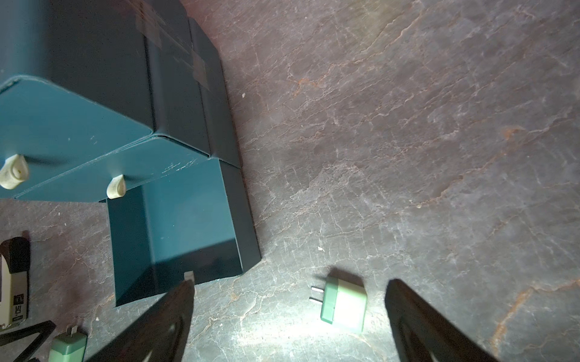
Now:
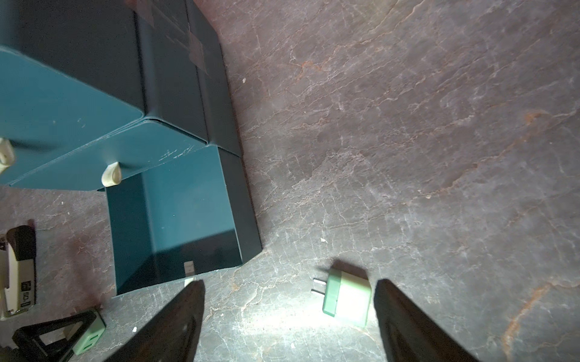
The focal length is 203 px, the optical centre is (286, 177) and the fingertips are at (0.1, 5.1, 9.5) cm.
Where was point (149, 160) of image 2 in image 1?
[153, 172]
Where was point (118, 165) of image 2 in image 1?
[122, 177]
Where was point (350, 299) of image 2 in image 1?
[347, 306]
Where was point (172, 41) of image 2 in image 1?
[177, 61]
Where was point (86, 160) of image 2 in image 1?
[92, 173]
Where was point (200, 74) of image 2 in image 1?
[203, 91]
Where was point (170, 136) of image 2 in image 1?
[175, 151]
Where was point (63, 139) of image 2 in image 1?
[74, 154]
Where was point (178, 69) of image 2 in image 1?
[183, 87]
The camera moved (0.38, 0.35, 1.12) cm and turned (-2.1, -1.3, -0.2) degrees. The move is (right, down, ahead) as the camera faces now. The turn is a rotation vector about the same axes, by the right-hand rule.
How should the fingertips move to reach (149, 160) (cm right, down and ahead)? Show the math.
Same point in image 1: (153, 172)
Lens distortion: small
With the camera's turn undone = (153, 172) rotated by (2.1, 1.3, 0.2) degrees = (159, 164)
Disparity in x = 159 - 149 = 10 px
Pixels from centre = 159 - 286 = -127 px
Depth = (focal length · move right - pixels from centre · move ahead) / disparity = (203 · 0.38 - (-127) · 1.12) / 10 = (77.14 - (-142.24)) / 10 = 219.38 / 10 = 21.9 cm
Right of the camera = (x - centre x) · depth / focal length = (149 - 286) · 21.9 / 203 = -14.8 cm
Down from the camera = (y - centre y) · depth / focal length = (160 - 177) · 21.9 / 203 = -1.8 cm
Offset = (right, down, depth) - fingertips = (-14.8, -1.8, 21.9) - (0.1, 5.1, 9.5) = (-14.9, -6.9, 12.4) cm
Is that point where the fingertips would close? no
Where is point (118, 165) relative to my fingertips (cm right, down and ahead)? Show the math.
Same point in image 1: (122, 177)
Lens distortion: small, but non-square pixels can throw off triangulation
Depth ≈ 21.0 cm
Right of the camera = (x - centre x) · depth / focal length = (118 - 286) · 21.0 / 203 = -17.4 cm
Down from the camera = (y - centre y) · depth / focal length = (165 - 177) · 21.0 / 203 = -1.2 cm
Offset = (right, down, depth) - fingertips = (-17.4, -1.2, 21.0) - (0.1, 5.1, 9.5) = (-17.5, -6.3, 11.5) cm
Is that point where the fingertips would close? no
